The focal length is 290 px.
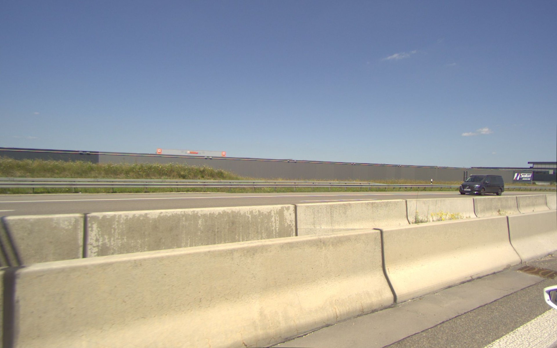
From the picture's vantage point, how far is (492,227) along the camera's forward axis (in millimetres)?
5189

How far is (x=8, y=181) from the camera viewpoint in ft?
52.2

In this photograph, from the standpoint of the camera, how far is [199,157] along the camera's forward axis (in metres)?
63.9

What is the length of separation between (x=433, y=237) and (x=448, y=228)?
17.5 inches

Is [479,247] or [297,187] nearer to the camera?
[479,247]

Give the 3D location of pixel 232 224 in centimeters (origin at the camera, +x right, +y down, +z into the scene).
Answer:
(-85, 82, 502)

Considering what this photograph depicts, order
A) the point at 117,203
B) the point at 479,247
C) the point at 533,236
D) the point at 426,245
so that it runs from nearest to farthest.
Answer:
the point at 426,245, the point at 479,247, the point at 533,236, the point at 117,203

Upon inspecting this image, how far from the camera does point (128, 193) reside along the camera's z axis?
17.3 metres

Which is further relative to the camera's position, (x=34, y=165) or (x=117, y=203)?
(x=34, y=165)

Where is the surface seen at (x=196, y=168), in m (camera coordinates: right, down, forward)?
(-7.20, -0.60, 24.57)

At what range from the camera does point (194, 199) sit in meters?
14.2

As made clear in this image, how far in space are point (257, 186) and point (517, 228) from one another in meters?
20.9

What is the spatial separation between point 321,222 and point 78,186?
18476mm

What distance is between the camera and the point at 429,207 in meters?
8.20

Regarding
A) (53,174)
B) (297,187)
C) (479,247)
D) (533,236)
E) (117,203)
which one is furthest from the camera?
(297,187)

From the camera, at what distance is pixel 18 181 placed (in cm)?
1610

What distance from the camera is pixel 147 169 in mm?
22097

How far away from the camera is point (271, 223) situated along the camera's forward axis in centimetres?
544

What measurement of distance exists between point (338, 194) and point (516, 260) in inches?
578

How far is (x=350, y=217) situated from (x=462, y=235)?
7.68 ft

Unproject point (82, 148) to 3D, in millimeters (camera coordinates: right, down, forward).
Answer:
(-36470, -4908, 52491)

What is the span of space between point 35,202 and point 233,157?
5687 centimetres

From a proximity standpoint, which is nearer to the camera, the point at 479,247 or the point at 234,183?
the point at 479,247
